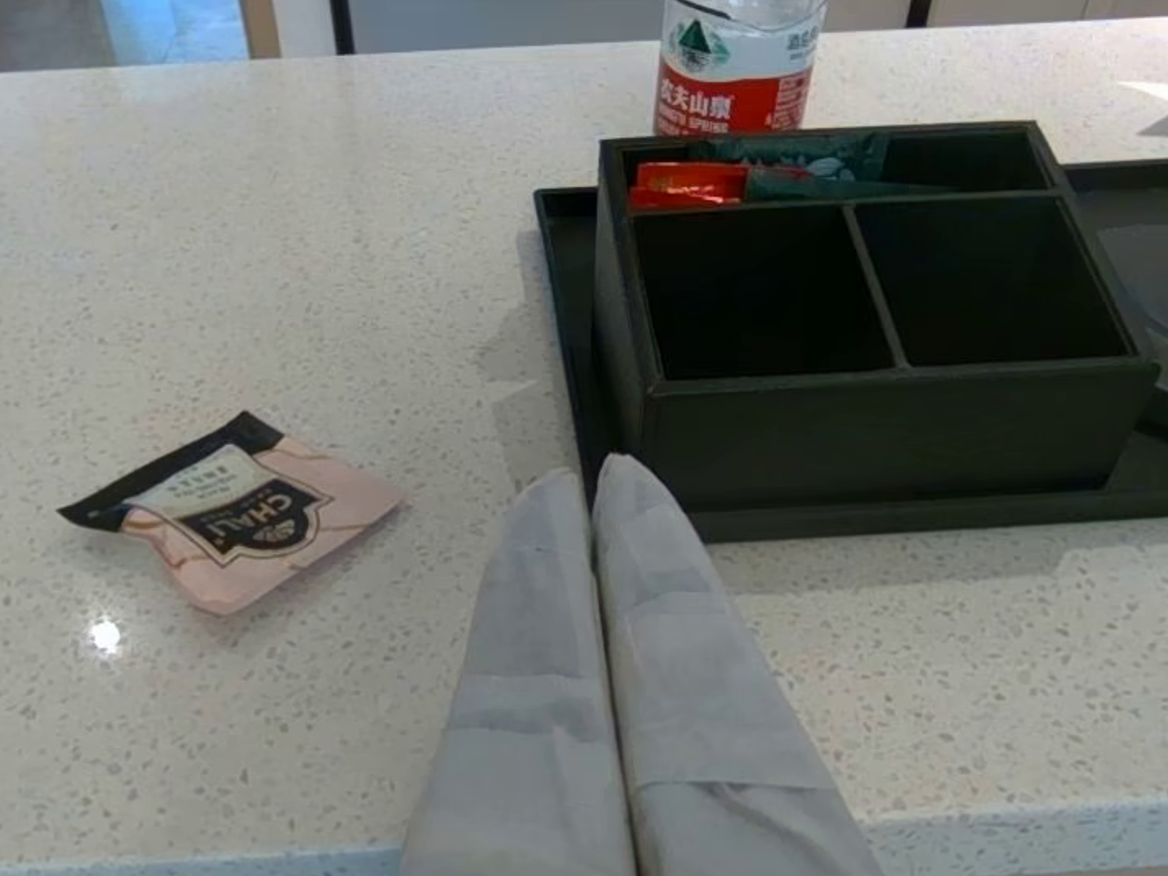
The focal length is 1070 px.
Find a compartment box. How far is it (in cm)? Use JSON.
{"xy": [871, 348], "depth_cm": 33.9}
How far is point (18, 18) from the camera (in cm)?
324.6
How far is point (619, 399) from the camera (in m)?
0.366
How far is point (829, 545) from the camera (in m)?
0.366
